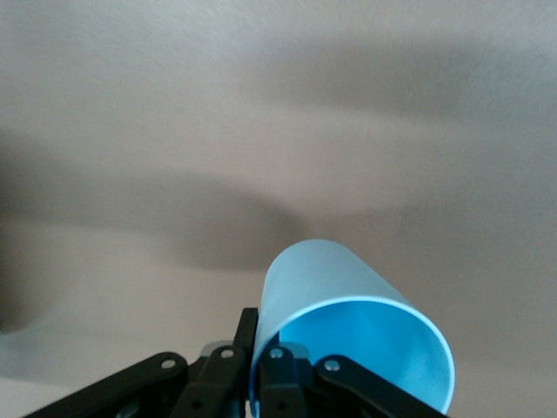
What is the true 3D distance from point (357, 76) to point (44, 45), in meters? Best guess: 0.182 meters.
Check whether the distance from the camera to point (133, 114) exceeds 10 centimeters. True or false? true
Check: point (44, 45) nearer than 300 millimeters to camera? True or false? true
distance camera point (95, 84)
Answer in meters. 0.203 meters, roughly.
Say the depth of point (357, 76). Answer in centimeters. It's about 19.1 centimeters away.
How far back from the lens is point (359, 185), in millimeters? Looks like 221 millimeters.
